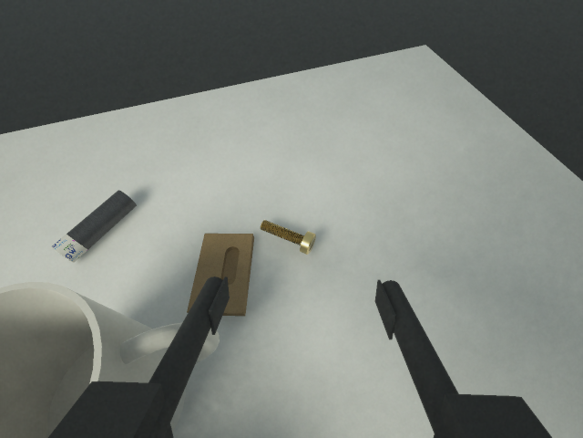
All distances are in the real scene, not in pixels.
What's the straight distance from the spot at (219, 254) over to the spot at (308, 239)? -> Approximately 3.0 inches
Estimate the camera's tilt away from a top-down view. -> Approximately 33 deg
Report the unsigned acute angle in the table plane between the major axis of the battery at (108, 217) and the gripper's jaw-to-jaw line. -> Approximately 60 deg
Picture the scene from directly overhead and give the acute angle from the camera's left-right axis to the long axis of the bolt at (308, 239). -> Approximately 25 deg
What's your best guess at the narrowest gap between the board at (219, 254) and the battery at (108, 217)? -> Approximately 3.1 inches
